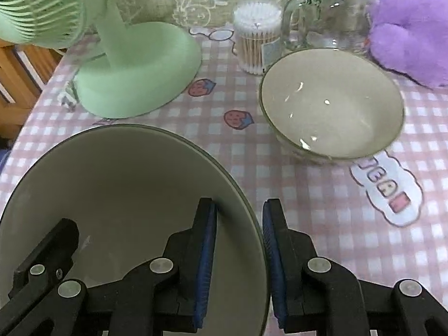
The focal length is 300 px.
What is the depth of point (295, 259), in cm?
8.0
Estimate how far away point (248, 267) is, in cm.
9.8
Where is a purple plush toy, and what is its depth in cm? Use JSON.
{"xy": [439, 38], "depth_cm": 28.7}
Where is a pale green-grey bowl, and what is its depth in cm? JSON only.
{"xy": [124, 189], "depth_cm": 14.0}
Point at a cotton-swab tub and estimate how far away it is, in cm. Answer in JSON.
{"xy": [257, 38], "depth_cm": 31.1}
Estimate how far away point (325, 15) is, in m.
0.28
